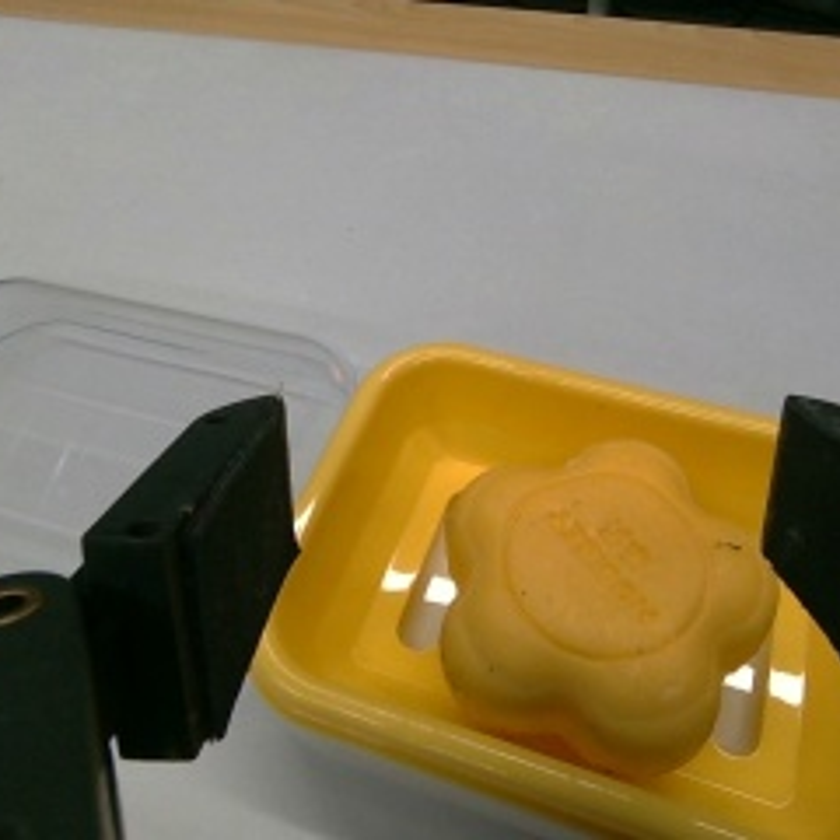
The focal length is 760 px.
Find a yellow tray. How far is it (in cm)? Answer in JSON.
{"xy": [463, 411], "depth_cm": 19.1}
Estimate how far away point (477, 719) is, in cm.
13.9
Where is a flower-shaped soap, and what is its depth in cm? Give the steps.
Location: (610, 607)
Opposite edges: (449, 545), (752, 653)
Size in pixels = √((752 − 449)² + (653 − 545)²) = 322 px
Physical size ≈ 6.0 cm
Depth = focal length × physical size ÷ size in pixels = 760 × 6.0 ÷ 322 = 14.2 cm
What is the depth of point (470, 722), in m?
0.157
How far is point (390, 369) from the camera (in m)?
0.181
